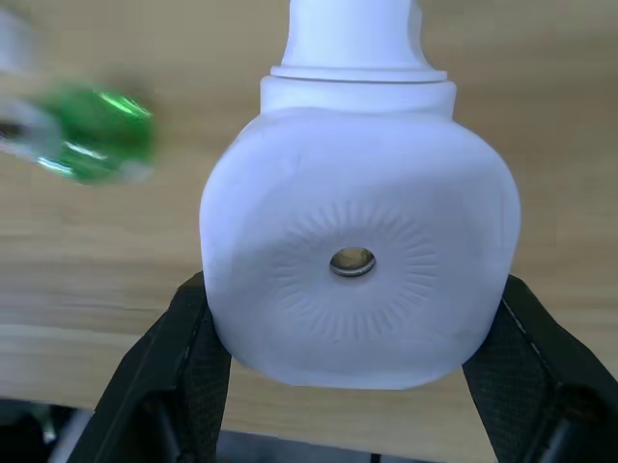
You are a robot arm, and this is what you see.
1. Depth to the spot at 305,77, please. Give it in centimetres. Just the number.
6.4
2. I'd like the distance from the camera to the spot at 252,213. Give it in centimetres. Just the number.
6.4
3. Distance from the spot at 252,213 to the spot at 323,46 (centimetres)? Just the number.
3.1
